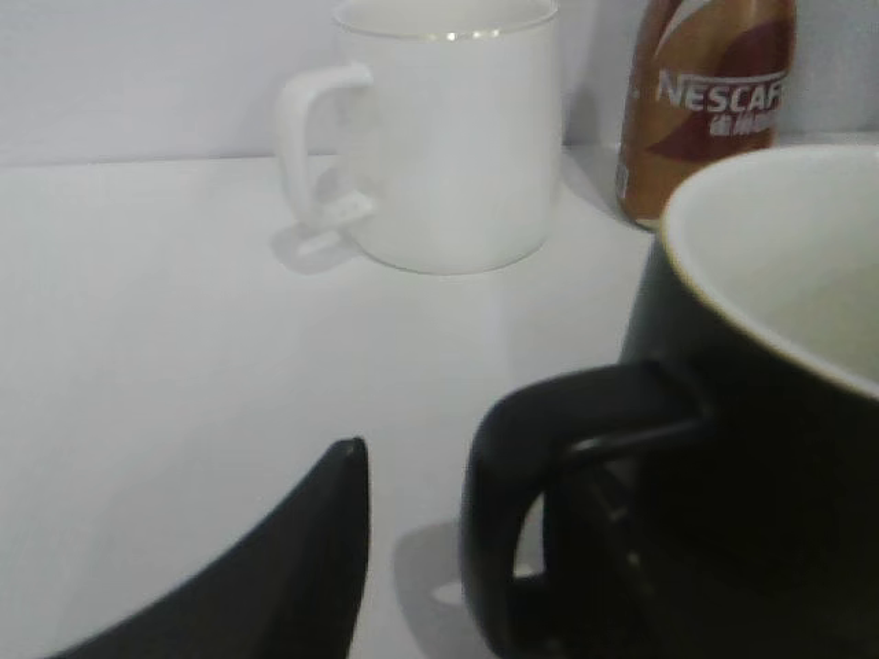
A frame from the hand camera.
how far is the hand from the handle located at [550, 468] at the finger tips roughly 3.4 cm
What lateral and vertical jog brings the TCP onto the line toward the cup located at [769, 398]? right 3.6 cm, then up 3.7 cm
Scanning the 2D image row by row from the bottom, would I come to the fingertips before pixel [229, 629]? no
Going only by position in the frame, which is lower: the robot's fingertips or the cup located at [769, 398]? the robot's fingertips
